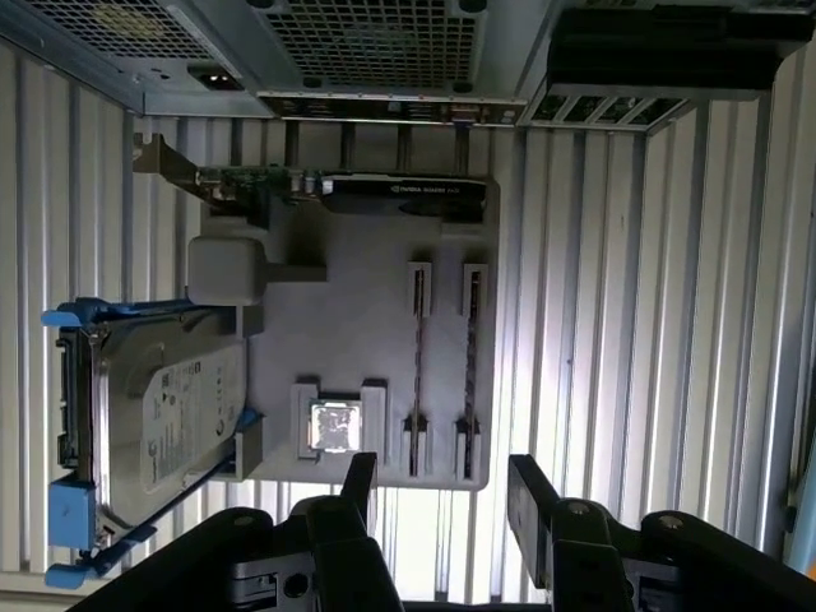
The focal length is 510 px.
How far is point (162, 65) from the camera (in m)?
0.293
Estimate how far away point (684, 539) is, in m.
0.098
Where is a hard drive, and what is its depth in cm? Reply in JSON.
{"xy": [154, 381], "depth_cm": 24.2}
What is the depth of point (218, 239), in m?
0.210
